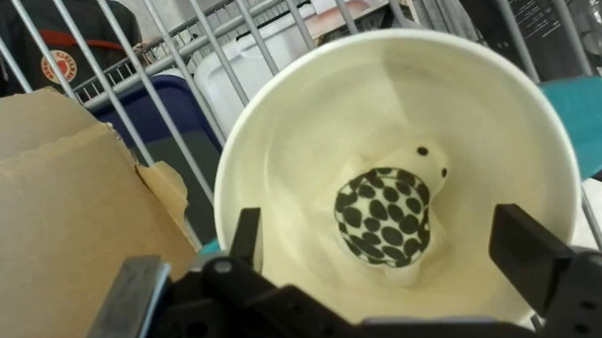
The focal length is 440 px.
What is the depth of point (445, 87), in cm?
16.4
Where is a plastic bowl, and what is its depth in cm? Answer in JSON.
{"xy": [306, 113], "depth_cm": 18.1}
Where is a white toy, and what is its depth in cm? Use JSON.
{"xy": [385, 219], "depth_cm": 20.3}
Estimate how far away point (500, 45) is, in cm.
66.1
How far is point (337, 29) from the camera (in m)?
0.576
